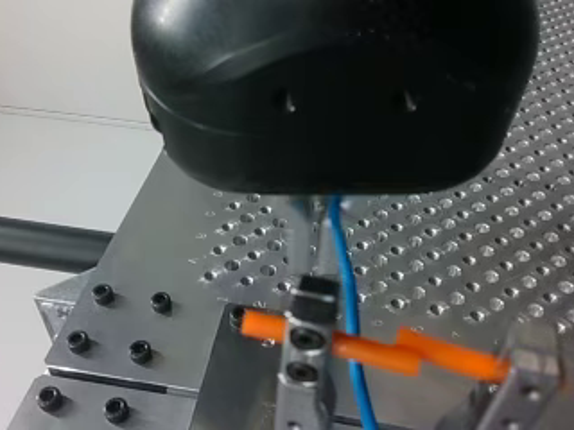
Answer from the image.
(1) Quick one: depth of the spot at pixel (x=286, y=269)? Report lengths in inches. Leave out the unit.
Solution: 11.8
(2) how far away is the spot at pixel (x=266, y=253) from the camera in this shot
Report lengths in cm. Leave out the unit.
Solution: 30.8
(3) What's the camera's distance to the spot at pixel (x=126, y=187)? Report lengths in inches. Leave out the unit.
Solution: 56.5
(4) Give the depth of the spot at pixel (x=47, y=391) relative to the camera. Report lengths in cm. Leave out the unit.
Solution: 23.4
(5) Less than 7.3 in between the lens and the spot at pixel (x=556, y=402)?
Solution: No.
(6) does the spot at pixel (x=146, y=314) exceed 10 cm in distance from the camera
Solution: Yes.
